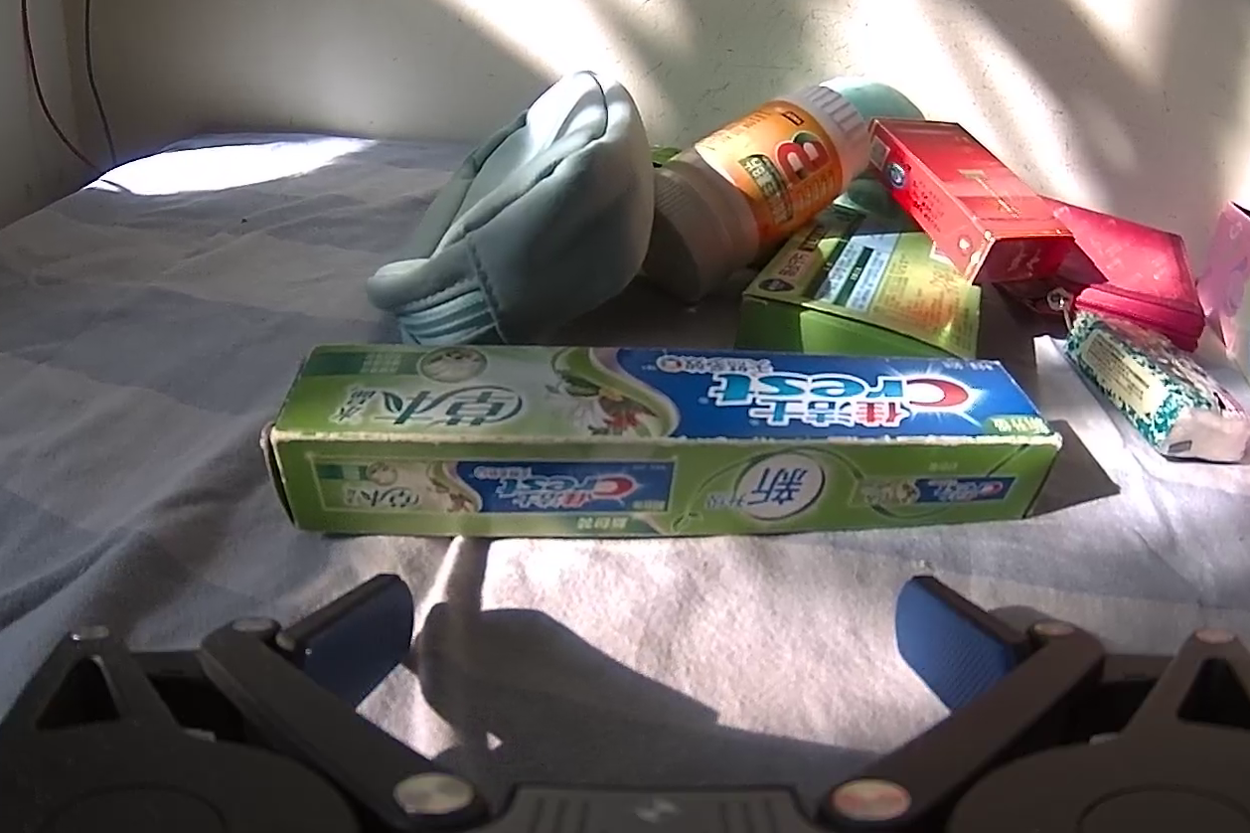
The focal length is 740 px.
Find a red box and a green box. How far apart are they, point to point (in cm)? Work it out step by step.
Red box: pixel (965, 198), depth ≈ 26.8 cm
Green box: pixel (380, 439), depth ≈ 15.8 cm
Difference across the image ≈ 20.6 cm
Depth difference = 26.8 − 15.8 = 11.0 cm
Straight-line distance = √(difference across the image² + depth difference²) = √(20.6² + 11.0²) = 23.4 cm
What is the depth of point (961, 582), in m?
0.18
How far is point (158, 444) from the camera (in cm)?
19.2
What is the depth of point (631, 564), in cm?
17.7
